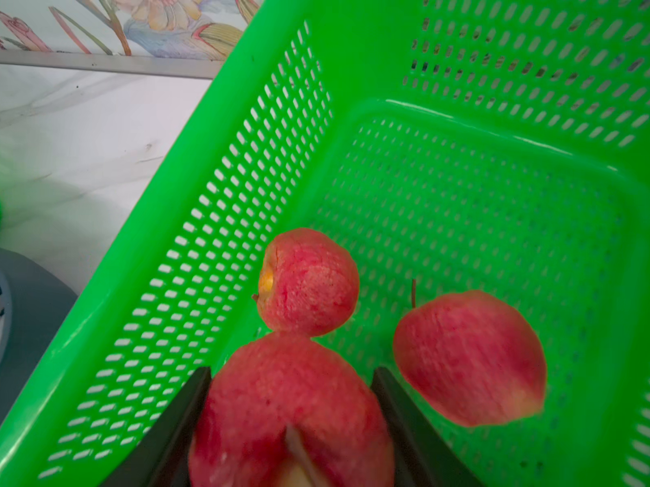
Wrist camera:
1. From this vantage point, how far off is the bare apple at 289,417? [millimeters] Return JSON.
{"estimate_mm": 69}
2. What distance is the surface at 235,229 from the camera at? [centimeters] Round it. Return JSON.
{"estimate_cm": 16}
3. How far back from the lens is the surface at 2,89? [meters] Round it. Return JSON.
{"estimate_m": 0.29}
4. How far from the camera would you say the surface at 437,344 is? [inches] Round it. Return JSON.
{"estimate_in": 5}
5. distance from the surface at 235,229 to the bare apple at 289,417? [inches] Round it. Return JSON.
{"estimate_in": 4}
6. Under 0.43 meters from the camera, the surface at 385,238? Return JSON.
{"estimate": true}
